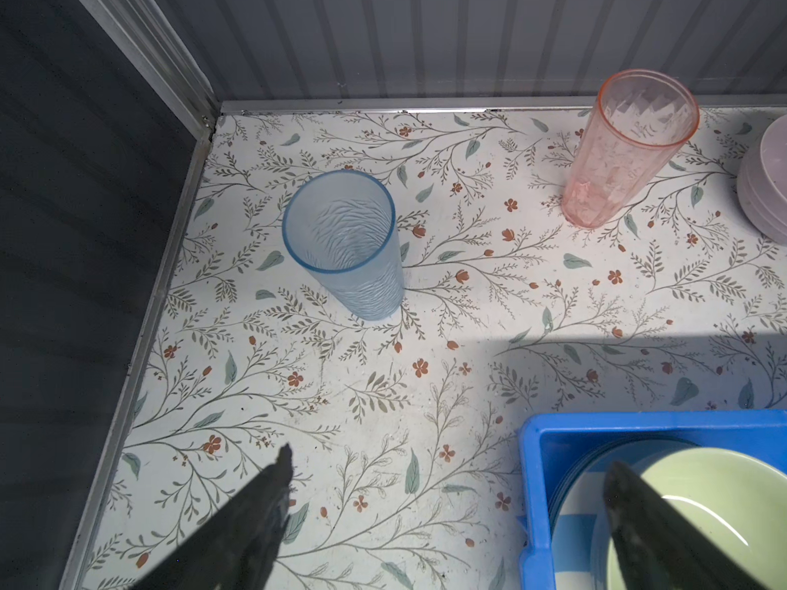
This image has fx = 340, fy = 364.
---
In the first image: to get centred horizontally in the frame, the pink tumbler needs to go left.
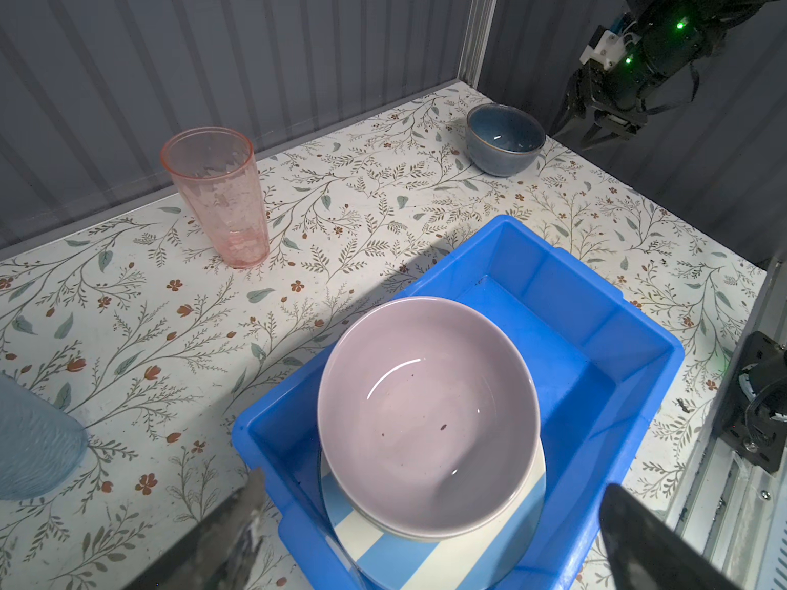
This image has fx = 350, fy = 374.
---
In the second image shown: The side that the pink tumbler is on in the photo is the left.
